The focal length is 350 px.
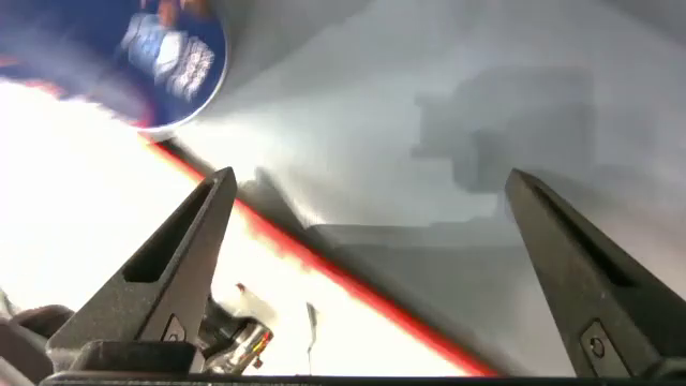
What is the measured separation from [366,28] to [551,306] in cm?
11.8

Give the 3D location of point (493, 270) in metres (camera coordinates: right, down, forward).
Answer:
(0.059, 0.031, 0.135)

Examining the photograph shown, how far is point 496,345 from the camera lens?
0.137m

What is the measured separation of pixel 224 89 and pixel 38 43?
0.230 ft

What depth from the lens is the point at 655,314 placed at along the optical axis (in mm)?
68

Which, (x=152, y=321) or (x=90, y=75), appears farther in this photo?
(x=90, y=75)

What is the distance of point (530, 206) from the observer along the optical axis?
0.108m

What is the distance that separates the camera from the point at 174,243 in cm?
8.9

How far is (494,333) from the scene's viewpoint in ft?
0.447

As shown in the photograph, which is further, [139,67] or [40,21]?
[139,67]

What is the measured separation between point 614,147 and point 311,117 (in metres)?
0.120

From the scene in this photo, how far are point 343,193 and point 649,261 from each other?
12.1cm

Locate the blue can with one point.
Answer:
(172, 64)

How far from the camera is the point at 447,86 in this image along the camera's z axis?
13.8 centimetres

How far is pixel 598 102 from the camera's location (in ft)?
0.443

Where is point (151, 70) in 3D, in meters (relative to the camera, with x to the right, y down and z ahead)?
(-0.061, -0.039, 0.110)

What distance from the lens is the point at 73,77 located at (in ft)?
0.304

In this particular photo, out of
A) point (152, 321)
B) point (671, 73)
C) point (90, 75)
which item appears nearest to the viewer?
point (152, 321)
